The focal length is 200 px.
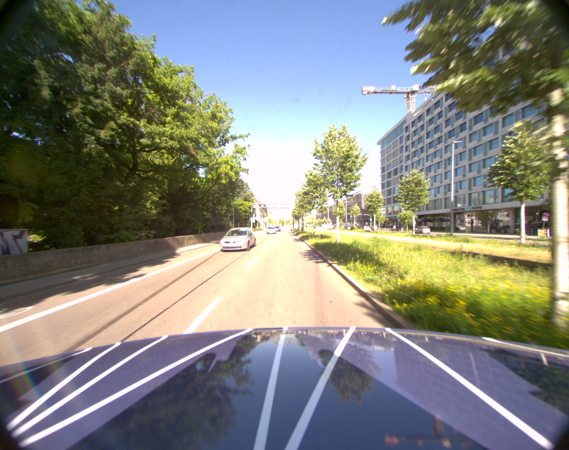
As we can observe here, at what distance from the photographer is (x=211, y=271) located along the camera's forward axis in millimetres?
7474

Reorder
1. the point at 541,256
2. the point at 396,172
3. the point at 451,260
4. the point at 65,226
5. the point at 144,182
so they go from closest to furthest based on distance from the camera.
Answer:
the point at 541,256 < the point at 451,260 < the point at 65,226 < the point at 144,182 < the point at 396,172

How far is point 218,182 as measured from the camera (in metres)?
20.5

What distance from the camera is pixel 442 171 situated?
4481cm

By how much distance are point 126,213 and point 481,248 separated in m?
19.0

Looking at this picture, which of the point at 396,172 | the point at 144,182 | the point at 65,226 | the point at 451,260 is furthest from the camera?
the point at 396,172

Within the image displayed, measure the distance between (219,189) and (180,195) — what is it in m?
7.74

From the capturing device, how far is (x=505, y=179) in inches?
473

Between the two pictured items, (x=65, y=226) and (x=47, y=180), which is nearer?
(x=47, y=180)

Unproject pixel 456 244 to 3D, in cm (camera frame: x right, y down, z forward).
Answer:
(1114, 113, 1301)

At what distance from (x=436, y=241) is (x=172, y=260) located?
733 inches

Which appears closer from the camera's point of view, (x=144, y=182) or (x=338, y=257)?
(x=338, y=257)

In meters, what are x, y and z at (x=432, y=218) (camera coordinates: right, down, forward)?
(44.76, -2.75, 60.87)

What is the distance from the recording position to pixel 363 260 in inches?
283

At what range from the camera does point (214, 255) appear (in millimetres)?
11444

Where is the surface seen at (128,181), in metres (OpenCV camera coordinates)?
(-8.27, -2.42, 10.52)

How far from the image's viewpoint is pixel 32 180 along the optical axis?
22.2 ft

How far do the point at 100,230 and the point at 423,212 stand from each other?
2375 inches

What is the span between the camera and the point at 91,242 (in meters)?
9.12

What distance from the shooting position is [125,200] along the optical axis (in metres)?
9.49

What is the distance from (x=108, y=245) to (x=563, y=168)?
1402cm

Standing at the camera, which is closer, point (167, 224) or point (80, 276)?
point (80, 276)

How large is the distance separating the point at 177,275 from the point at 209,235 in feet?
42.1
